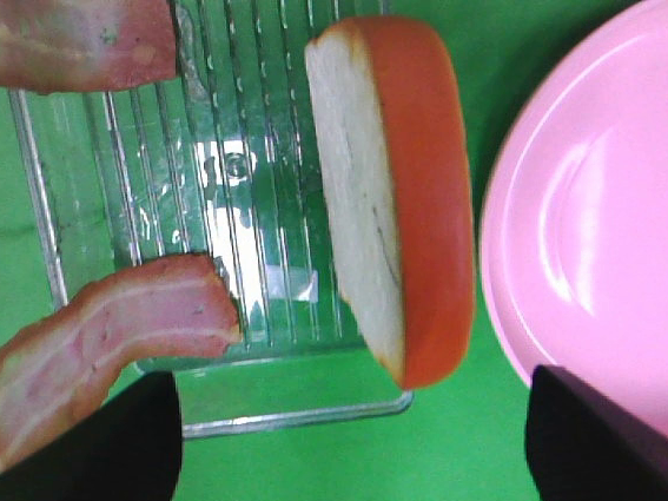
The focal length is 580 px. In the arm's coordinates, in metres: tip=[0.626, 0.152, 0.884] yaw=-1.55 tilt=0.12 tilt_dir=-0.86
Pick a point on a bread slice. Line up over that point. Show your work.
Bread slice: pixel (387, 112)
Spot straight below the gripper: (317, 230)
Error right in the picture ≈ 0.008 m
Error up in the picture ≈ 0.059 m
Picture right, in the arm's axes = (cos(yaw), sin(yaw)) = (cos(-1.55), sin(-1.55)) = (0.021, -1.000)
Picture up, in the arm's axes = (-sin(yaw), cos(yaw)) = (1.000, 0.021)
Move = error right × picture right + error up × picture up = 0.008 × (0.021, -1.000) + 0.059 × (1.000, 0.021) = (0.059, -0.007) m
Goal = tip + move = (0.626, 0.152) + (0.059, -0.007) = (0.685, 0.145) m
Length of the move = √(0.059² + (-0.007)²) = 0.059 m
Lined up before moving (within 0.02 m)? 0.059 ≥ 0.02, so no
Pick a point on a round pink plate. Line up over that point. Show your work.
Round pink plate: pixel (607, 230)
Spot straight below the gripper: (317, 230)
Error right in the picture ≈ 0.134 m
Error up in the picture ≈ 0.001 m
Picture right, in the arm's axes = (cos(yaw), sin(yaw)) = (cos(-1.55), sin(-1.55)) = (0.021, -1.000)
Picture up, in the arm's axes = (-sin(yaw), cos(yaw)) = (1.000, 0.021)
Move = error right × picture right + error up × picture up = 0.134 × (0.021, -1.000) + 0.001 × (1.000, 0.021) = (0.004, -0.134) m
Goal = tip + move = (0.626, 0.152) + (0.004, -0.134) = (0.630, 0.018) m
Length of the move = √(0.004² + (-0.134)²) = 0.134 m
Lined up before moving (within 0.02 m)? 0.134 ≥ 0.02, so no
